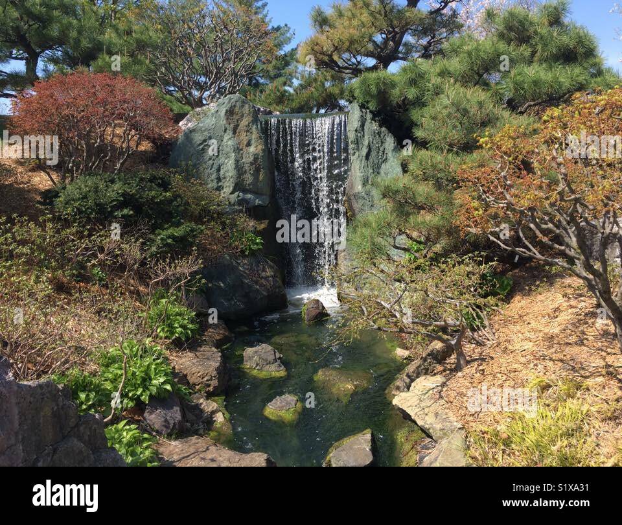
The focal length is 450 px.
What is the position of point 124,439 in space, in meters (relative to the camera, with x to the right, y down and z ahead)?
(-2.14, 2.02, 5.17)

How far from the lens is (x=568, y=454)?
14.7 ft

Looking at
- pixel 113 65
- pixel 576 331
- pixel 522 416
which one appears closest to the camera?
pixel 522 416

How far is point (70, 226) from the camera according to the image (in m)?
9.64

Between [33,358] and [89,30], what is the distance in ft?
48.5

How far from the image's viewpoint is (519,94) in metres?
9.88

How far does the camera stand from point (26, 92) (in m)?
11.2

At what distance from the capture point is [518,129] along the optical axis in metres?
7.73

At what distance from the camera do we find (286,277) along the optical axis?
14875 mm

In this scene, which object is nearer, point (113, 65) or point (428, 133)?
point (428, 133)

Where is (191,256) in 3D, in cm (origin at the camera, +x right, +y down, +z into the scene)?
(-260, -12, 980)

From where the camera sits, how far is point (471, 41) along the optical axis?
10727 mm

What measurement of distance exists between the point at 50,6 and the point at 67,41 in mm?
1216

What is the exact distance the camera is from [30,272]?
8562 mm

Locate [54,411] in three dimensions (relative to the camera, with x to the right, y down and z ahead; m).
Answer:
(-2.17, 1.26, 3.81)

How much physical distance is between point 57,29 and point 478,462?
1866 centimetres

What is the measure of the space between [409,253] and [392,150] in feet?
16.5

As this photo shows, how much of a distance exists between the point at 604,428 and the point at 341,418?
11.7ft

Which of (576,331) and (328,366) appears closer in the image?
(576,331)

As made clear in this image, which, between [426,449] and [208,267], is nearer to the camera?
[426,449]

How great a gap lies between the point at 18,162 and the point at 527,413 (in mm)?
13804

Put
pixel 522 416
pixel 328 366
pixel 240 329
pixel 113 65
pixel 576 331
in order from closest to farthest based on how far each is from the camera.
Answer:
pixel 522 416 → pixel 576 331 → pixel 328 366 → pixel 240 329 → pixel 113 65

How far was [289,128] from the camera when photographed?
15227 millimetres
